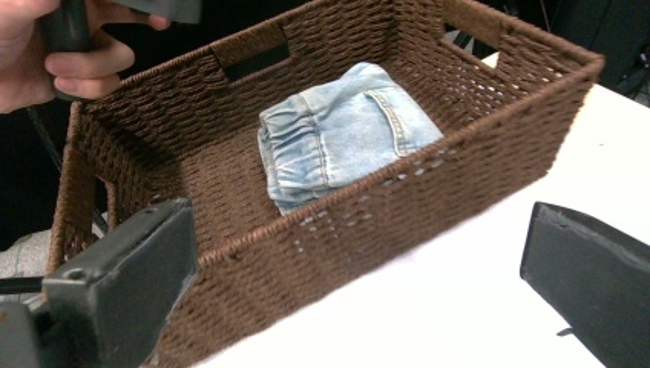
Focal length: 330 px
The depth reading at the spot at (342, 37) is 40.9 centimetres.
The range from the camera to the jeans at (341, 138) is 29.3 centimetres.
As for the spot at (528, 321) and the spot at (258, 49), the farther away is the spot at (258, 49).
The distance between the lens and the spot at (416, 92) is 41.4 centimetres.
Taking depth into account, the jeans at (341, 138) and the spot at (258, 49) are 16.3 centimetres apart.
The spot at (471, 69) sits 33.7 centimetres from the camera.
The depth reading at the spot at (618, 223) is 27.0 centimetres.
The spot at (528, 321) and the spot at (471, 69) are 23.6 centimetres apart.
